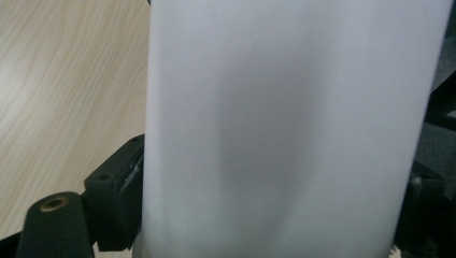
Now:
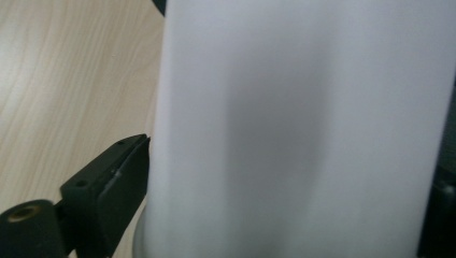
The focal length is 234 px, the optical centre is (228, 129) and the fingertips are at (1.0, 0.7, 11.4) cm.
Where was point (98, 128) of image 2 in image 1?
[93, 146]
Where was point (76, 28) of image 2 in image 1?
[84, 51]
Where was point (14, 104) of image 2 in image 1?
[11, 119]
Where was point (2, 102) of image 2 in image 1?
[1, 116]
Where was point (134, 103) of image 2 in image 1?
[132, 124]
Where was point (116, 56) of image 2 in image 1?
[119, 79]
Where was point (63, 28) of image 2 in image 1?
[71, 51]
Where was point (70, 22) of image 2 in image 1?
[79, 45]
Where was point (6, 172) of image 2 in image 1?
out of view
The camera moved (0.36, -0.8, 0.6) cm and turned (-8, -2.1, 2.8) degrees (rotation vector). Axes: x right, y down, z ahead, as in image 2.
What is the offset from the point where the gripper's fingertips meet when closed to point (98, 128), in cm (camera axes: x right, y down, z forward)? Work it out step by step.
Match in image 1: (93, 146)
Lens distortion: small
With the camera's turn undone = (93, 146) rotated by (8, 2.1, -2.8) degrees = (105, 120)
Parallax in y = 120 − 128 = -8 px, too small to triangulate
Estimated depth ≈ 21.3 cm
Right of the camera = (x − centre x) × depth ÷ focal length = (98 − 228) × 21.3 ÷ 234 = -11.8 cm
Down from the camera = (y − centre y) × depth ÷ focal length = (128 − 129) × 21.3 ÷ 234 = -0.1 cm
From the fingertips = (right, down, depth) − fingertips = (-11.8, -0.1, 21.3) − (1.0, 0.7, 11.4) = (-12.8, -0.8, 9.9) cm
Is that point where the fingertips would close? no
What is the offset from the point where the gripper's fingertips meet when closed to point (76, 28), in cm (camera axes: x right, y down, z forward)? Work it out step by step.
Match in image 1: (84, 51)
Lens distortion: small
With the camera's turn undone = (84, 51) rotated by (8, 2.1, -2.8) degrees = (83, 22)
Parallax in x = 83 − 76 = 7 px, too small to triangulate
Estimated depth ≈ 23.9 cm
Right of the camera = (x − centre x) × depth ÷ focal length = (76 − 228) × 23.9 ÷ 234 = -15.5 cm
Down from the camera = (y − centre y) × depth ÷ focal length = (28 − 129) × 23.9 ÷ 234 = -10.3 cm
From the fingertips = (right, down, depth) − fingertips = (-15.5, -10.3, 23.9) − (1.0, 0.7, 11.4) = (-16.5, -11.0, 12.5) cm
Is that point where the fingertips would close? no
